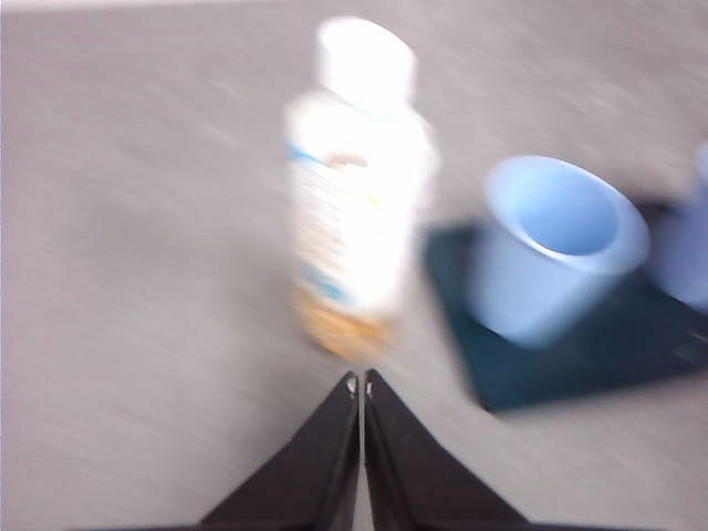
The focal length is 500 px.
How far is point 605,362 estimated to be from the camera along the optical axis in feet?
1.190

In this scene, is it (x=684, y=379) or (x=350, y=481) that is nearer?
(x=350, y=481)

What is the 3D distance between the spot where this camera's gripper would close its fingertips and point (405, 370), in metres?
0.230

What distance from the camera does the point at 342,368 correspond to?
0.344m

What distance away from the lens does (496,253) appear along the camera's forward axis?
0.308 metres

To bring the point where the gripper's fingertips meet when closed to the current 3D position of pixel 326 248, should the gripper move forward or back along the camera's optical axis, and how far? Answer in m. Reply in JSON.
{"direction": "forward", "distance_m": 0.127}

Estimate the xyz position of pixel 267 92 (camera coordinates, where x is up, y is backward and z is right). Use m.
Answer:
(0.177, -0.512, -0.097)

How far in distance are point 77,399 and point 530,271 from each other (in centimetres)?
28.7

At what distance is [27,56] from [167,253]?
11.82 inches

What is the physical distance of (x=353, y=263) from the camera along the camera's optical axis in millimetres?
255

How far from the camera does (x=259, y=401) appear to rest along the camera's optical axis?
12.83 inches

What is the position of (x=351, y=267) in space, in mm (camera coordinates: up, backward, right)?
(0, -257, -6)

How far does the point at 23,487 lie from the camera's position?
28.4 centimetres

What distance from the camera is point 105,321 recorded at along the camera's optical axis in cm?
34.7

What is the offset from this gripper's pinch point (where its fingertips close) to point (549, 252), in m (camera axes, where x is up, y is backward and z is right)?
(0.037, -0.152, 0.101)

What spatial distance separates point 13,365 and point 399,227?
268 millimetres

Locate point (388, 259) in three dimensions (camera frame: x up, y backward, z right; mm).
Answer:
(4, -261, 14)

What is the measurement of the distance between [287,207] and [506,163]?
0.220m

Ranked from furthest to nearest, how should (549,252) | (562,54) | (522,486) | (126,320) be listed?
(562,54) > (126,320) > (522,486) > (549,252)

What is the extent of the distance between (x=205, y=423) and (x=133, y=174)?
23.0cm

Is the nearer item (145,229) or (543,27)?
(145,229)

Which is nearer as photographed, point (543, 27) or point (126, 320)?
point (126, 320)

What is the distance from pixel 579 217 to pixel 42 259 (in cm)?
38.0

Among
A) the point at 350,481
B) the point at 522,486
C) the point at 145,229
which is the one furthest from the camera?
the point at 145,229

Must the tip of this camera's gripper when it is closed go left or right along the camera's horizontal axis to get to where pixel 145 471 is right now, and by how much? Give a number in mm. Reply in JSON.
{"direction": "left", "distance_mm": 128}

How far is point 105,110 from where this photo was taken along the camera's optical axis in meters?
0.470

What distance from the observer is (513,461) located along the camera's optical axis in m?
0.318
